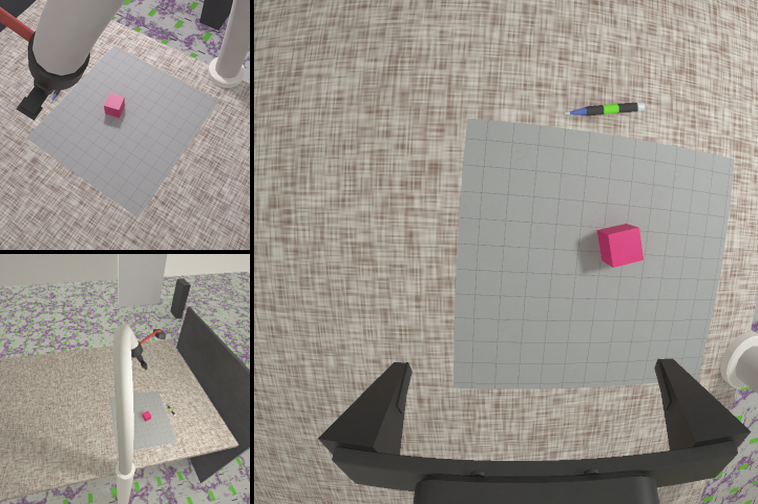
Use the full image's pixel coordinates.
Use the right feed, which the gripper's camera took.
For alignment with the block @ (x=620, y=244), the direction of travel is right.
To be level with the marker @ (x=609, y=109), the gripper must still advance 33.5 centimetres.
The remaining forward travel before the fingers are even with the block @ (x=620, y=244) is 24.6 centimetres.
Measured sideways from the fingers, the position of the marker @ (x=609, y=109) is 9.0 centimetres right.
